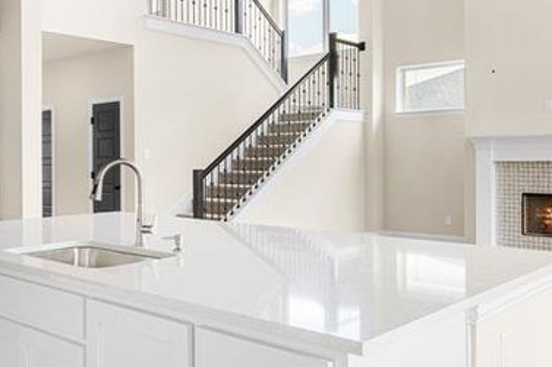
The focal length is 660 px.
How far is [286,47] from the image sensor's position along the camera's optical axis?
1037cm

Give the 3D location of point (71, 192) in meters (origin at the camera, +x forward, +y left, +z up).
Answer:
(9.07, 2.82, -0.13)

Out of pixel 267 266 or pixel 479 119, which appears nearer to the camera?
pixel 267 266

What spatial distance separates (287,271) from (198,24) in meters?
7.07

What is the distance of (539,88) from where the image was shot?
305 inches

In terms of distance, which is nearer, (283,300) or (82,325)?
(283,300)

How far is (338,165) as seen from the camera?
30.7ft

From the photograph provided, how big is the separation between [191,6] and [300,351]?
791 cm

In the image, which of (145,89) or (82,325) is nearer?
(82,325)

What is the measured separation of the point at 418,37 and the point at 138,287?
338 inches

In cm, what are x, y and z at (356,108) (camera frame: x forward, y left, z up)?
(988, -120, 110)

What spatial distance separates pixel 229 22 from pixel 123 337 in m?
7.78

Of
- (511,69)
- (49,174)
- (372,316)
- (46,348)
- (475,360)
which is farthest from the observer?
(49,174)

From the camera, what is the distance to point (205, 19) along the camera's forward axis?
8970 mm

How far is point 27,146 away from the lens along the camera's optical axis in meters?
6.19

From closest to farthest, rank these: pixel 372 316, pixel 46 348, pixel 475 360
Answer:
1. pixel 372 316
2. pixel 475 360
3. pixel 46 348

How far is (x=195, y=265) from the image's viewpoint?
229cm

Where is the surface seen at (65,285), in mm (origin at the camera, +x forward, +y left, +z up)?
(2212, 710, -347)

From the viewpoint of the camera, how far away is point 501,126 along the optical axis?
26.4ft

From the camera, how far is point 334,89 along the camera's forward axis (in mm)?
9546

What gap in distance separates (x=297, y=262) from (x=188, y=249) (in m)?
0.58

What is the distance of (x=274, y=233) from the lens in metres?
3.17

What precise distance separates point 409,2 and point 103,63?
15.0 feet
